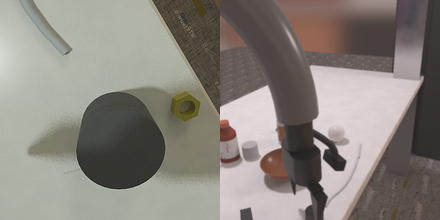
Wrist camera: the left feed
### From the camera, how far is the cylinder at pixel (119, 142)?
Around 0.098 m.

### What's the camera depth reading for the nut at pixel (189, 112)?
Around 0.123 m.

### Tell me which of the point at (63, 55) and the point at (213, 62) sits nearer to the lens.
The point at (63, 55).

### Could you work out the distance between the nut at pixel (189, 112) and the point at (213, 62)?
Around 0.737 m.

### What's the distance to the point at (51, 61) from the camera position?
Around 0.115 m.

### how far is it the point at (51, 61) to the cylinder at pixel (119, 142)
Around 0.053 m.

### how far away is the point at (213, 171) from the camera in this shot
Around 0.140 m.

